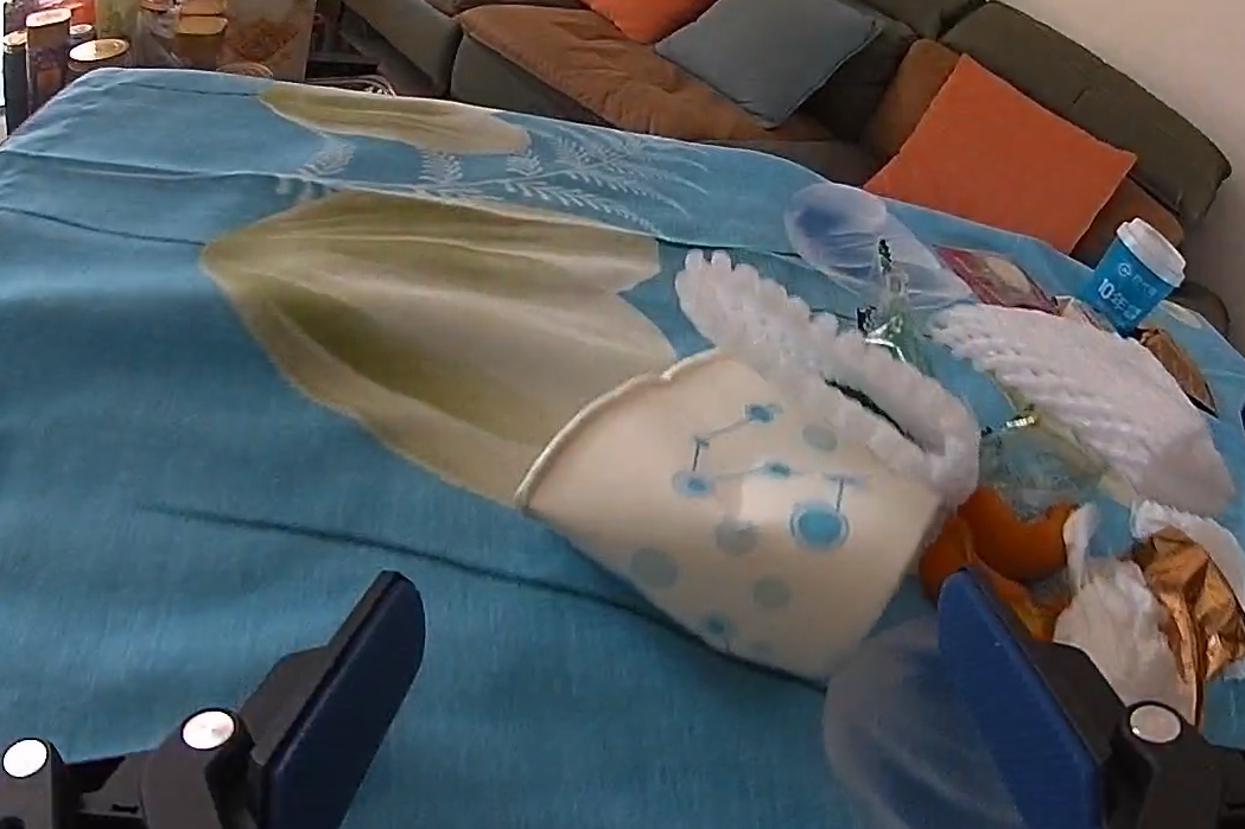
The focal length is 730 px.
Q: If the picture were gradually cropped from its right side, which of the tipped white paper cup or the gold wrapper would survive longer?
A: the tipped white paper cup
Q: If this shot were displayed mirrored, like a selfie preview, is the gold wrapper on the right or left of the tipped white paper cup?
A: left
